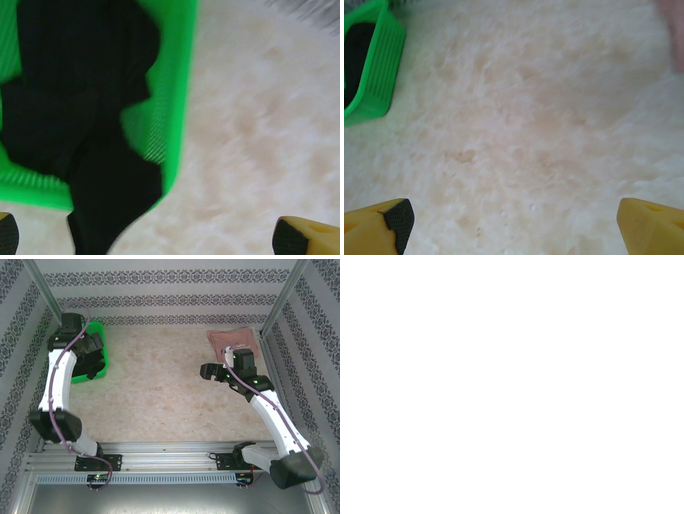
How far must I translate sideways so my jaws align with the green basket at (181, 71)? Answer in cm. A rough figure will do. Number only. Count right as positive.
4
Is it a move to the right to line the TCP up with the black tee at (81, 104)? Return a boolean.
false
